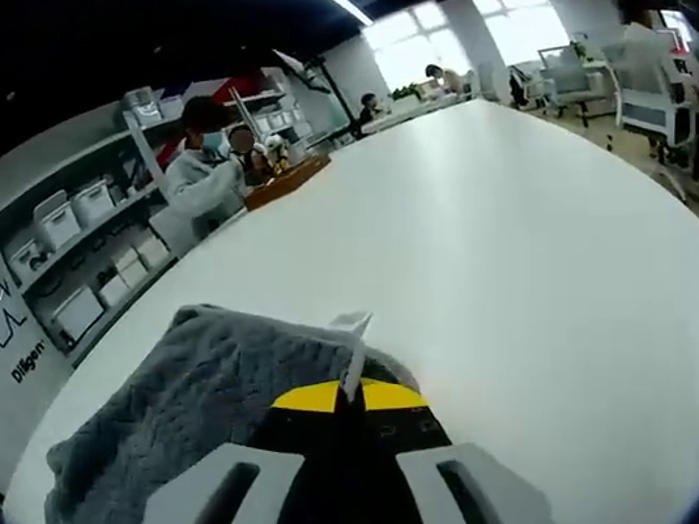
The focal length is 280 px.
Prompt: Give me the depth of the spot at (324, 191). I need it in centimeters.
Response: Around 63.2 cm.

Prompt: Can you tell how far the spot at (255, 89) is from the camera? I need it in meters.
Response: I'd estimate 3.859 m.

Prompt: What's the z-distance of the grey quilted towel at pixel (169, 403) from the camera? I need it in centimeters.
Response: It's about 16.3 cm away.

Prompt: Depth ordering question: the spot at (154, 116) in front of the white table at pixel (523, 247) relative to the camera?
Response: No

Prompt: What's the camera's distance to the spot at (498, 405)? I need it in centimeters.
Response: 9.7 cm or so.

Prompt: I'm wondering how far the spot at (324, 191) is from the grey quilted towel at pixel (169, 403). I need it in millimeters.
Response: About 551 mm, straight-line.

